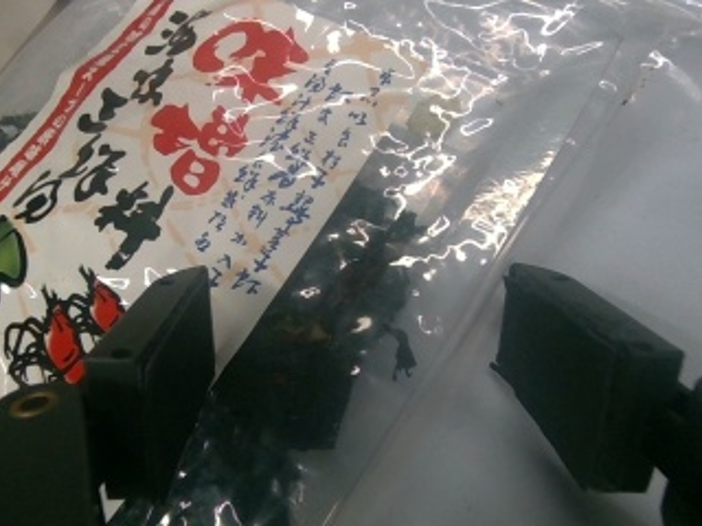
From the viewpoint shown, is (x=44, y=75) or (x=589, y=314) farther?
(x=44, y=75)

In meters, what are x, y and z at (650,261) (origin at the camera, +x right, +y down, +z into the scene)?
(0.063, 0.000, 0.106)

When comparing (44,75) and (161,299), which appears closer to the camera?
(161,299)

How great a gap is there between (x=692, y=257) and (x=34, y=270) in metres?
0.14

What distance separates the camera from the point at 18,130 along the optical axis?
136 mm

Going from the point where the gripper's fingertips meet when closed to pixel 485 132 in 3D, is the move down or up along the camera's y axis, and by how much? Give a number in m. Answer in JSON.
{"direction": "up", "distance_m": 0.036}

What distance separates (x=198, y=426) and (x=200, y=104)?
0.08 meters

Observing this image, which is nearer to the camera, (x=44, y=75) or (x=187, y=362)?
(x=187, y=362)

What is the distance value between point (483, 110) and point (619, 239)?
1.63 inches

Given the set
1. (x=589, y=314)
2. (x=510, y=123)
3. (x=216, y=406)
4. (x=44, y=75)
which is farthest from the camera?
(x=44, y=75)

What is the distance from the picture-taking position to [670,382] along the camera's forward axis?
63 millimetres

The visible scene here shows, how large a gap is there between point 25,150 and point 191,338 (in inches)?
3.85

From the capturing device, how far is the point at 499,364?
10.4 cm

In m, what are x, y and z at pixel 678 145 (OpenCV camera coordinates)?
(0.074, -0.026, 0.112)

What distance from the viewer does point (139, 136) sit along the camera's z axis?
0.382ft

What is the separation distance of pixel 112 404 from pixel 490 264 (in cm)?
7.9

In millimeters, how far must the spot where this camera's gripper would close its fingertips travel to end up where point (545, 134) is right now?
58

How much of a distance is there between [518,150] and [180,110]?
0.08m

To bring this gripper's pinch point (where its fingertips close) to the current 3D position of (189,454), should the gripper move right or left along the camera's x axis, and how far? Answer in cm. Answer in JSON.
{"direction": "left", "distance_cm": 3.2}

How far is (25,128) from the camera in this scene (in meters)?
0.14

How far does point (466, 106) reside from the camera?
0.365ft

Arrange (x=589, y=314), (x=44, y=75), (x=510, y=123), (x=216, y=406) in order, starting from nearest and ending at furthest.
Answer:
(x=589, y=314)
(x=216, y=406)
(x=510, y=123)
(x=44, y=75)

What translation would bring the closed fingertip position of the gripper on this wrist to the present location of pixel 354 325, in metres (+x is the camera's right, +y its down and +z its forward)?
(0.000, 0.006, -0.017)

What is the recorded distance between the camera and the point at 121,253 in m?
0.10

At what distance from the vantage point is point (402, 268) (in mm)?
99

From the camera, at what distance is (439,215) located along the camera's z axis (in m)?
0.10

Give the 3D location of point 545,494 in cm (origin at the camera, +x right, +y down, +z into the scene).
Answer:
(3.8, 4.5, 9.6)
